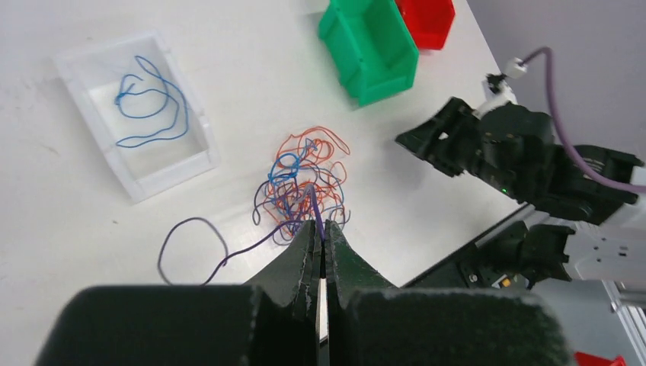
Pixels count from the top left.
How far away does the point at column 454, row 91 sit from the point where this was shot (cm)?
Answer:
67.3 cm
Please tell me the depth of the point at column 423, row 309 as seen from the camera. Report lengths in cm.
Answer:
3.1 cm
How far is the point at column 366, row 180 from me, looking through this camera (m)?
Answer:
0.562 m
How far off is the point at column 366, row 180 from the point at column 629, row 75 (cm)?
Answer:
54.5 cm
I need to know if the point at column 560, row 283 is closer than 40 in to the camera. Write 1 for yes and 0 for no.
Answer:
1
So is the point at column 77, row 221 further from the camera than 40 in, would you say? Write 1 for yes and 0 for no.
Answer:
0
